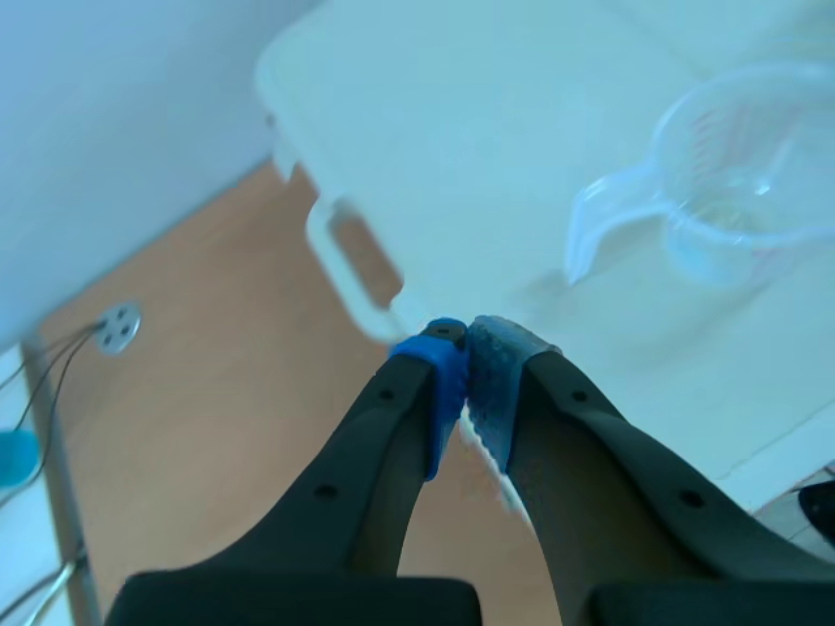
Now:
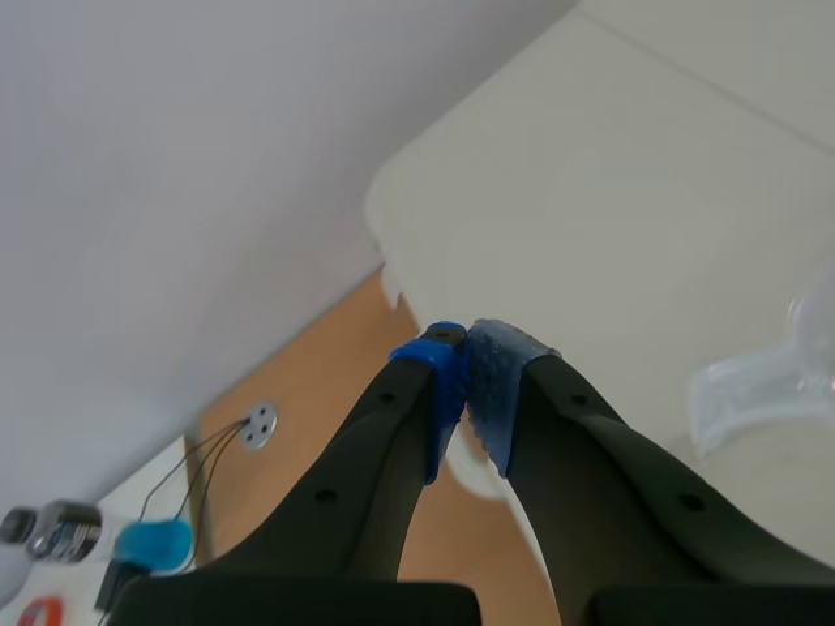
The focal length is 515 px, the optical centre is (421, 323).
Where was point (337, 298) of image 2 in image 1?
[207, 195]
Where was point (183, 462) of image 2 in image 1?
[20, 371]
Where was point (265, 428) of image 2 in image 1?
[126, 330]
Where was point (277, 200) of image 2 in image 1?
[143, 70]
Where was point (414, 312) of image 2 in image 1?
[314, 177]
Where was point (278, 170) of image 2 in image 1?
[146, 34]
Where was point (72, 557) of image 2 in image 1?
out of view
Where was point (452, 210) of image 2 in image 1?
[350, 85]
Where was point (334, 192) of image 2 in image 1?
[210, 72]
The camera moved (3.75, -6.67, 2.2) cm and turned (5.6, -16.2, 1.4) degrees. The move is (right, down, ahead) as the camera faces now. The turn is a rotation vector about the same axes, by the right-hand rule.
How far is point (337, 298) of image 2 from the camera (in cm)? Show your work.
In image 1: (207, 195)
Lens distortion: small
Without the rotation = (207, 195) rotated by (-5.6, 16.2, -1.4) degrees = (364, 258)
Shift in y = 258 - 298 = -40 px
Pixels from centre = 258 - 323 = -65 px
Depth = (focal length · move down - pixels from centre · move ahead) / shift = (515 · (-6.67) - (-65) · 2.2) / (-40) = (-3435.05 - (-143)) / (-40) = -3292.05 / (-40) = 82.3 cm
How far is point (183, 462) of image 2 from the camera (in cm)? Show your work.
In image 1: (20, 371)
Lens distortion: small
Without the rotation = (20, 371) rotated by (-5.6, 16.2, -1.4) degrees = (214, 418)
Shift in y = 418 - 462 = -44 px
Pixels from centre = 418 - 323 = 95 px
Depth = (focal length · move down - pixels from centre · move ahead) / shift = (515 · (-6.67) - 95 · 2.2) / (-44) = (-3435.05 - 209) / (-44) = -3644.05 / (-44) = 82.8 cm
